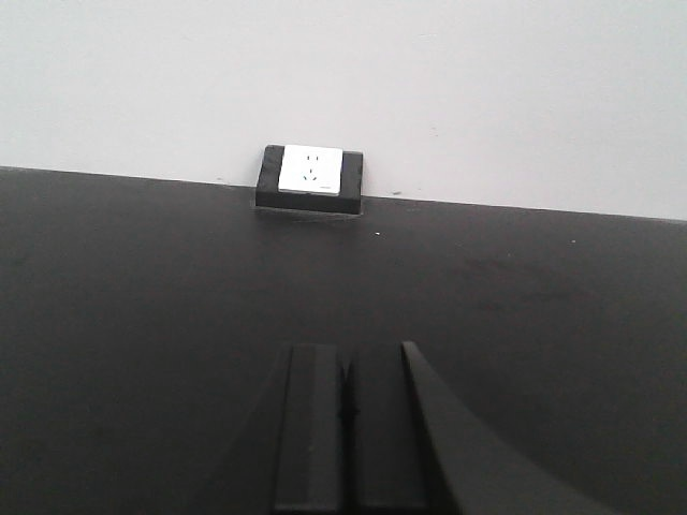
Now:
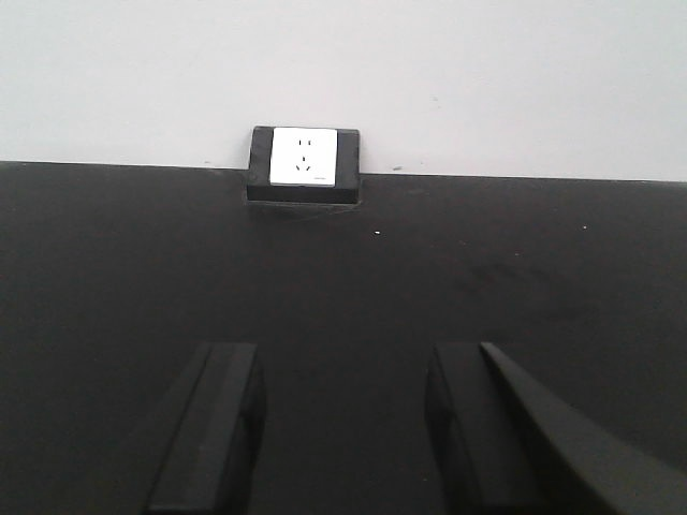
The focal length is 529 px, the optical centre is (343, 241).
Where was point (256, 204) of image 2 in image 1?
[264, 209]
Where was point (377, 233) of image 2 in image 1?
[377, 234]
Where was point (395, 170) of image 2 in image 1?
[395, 194]
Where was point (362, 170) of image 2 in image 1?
[364, 192]
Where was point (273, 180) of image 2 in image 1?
[281, 187]
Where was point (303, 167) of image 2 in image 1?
[310, 178]
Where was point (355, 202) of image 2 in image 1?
[357, 213]
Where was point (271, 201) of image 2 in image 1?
[279, 208]
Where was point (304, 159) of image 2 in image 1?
[311, 171]
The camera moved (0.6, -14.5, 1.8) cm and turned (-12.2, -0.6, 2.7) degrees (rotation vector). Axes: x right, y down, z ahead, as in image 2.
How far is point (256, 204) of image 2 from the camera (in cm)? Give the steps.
Same point in image 1: (264, 209)
Lens distortion: small
With the camera's turn undone = (264, 209) rotated by (12.2, 0.6, -2.7) degrees = (263, 97)
Disparity in y = 97 - 204 = -107 px
Pixels from centre = 97 - 241 = -144 px
Depth = (focal length * move down - pixels from centre * move ahead) / disparity = (529 * (-14.5) - (-144) * 1.8) / (-107) = (-7670.5 - (-259.2)) / (-107) = -7411.3 / (-107) = 69.3 cm
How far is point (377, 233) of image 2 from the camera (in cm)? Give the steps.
Same point in image 1: (377, 234)
Lens distortion: small
With the camera's turn undone = (377, 234) rotated by (12.2, 0.6, -2.7) degrees = (380, 117)
Disparity in y = 117 - 233 = -116 px
Pixels from centre = 117 - 241 = -124 px
Depth = (focal length * move down - pixels from centre * move ahead) / disparity = (529 * (-14.5) - (-124) * 1.8) / (-116) = (-7670.5 - (-223.2)) / (-116) = -7447.3 / (-116) = 64.2 cm
